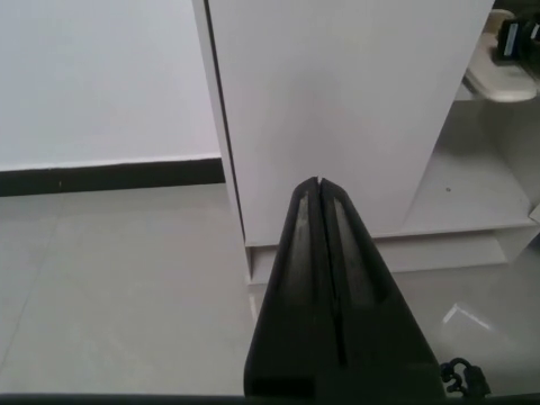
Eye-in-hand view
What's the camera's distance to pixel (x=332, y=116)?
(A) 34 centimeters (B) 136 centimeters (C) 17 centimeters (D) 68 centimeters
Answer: A
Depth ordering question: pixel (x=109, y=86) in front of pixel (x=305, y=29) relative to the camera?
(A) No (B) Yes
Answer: A
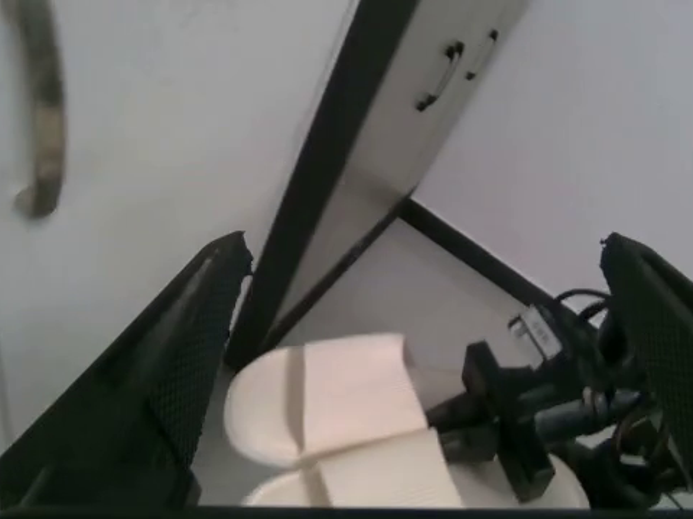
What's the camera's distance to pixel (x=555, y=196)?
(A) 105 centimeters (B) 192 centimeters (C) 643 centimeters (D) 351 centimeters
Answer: A
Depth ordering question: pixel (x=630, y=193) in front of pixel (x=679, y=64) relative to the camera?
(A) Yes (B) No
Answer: B
